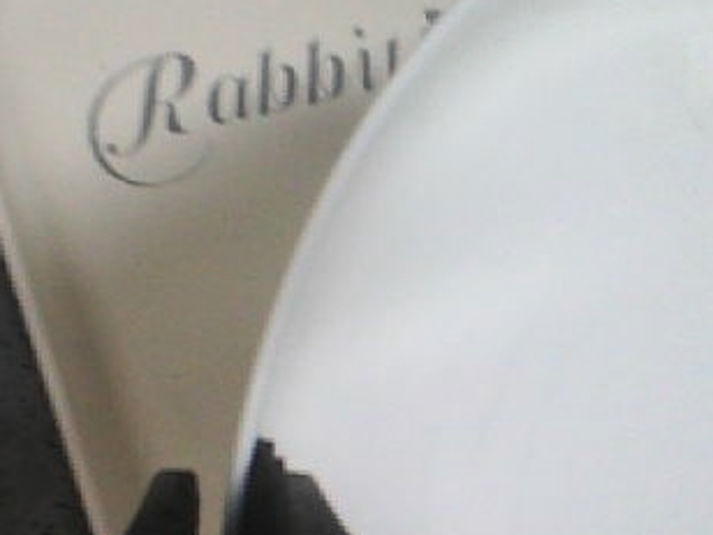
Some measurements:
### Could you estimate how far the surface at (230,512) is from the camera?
0.124m

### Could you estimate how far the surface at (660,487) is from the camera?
0.171m

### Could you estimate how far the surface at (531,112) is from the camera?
0.162m

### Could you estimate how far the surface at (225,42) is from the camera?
0.277m

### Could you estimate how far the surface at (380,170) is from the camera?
0.147m

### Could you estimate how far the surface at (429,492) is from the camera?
0.152m

